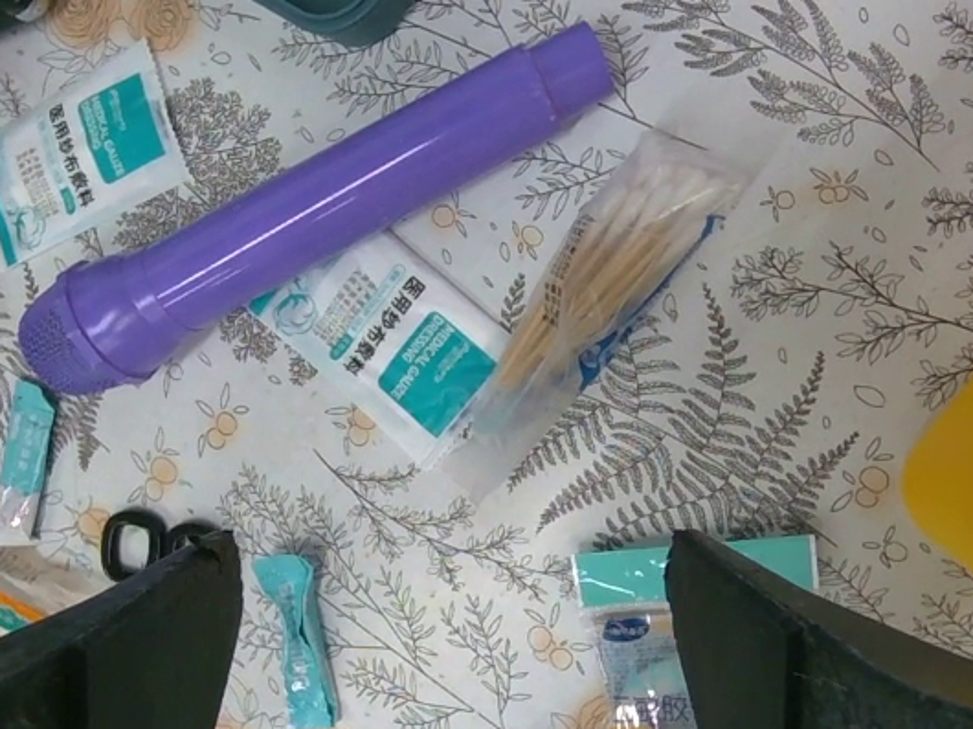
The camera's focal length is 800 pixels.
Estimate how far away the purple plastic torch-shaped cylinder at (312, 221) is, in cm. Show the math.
Real span: about 22.9 cm
Edges: (28, 363), (609, 75)
Span in the image = sqrt((609 - 28)^2 + (363 - 75)^2) = 648 px
Distance = focal length * real span / span in the image = 800 * 22.9 / 648 = 28.3 cm
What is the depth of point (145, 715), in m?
0.10
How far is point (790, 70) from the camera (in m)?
0.25
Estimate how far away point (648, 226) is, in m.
0.25
